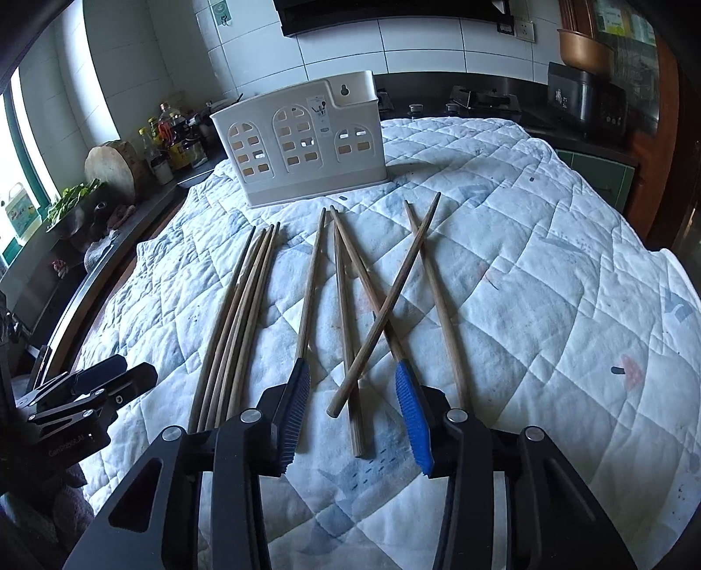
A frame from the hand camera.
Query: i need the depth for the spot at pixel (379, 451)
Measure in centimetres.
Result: 12.5 centimetres
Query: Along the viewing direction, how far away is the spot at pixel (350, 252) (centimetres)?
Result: 22.7 centimetres
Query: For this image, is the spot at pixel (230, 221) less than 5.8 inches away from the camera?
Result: No
